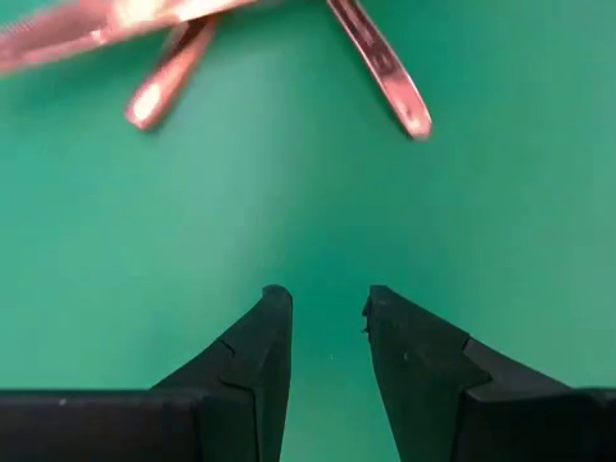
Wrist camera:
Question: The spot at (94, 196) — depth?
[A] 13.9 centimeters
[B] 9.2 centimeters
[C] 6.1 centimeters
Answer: [A] 13.9 centimeters

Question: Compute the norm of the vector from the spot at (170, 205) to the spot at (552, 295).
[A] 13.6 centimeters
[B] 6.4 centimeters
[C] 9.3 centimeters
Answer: [A] 13.6 centimeters

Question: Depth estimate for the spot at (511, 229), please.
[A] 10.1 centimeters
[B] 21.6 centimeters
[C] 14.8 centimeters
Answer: [C] 14.8 centimeters

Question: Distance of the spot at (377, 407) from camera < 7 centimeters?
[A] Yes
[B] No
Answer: [B] No

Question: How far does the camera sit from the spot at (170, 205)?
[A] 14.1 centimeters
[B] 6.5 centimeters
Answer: [A] 14.1 centimeters

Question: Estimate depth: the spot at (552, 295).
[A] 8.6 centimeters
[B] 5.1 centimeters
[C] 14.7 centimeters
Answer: [C] 14.7 centimeters

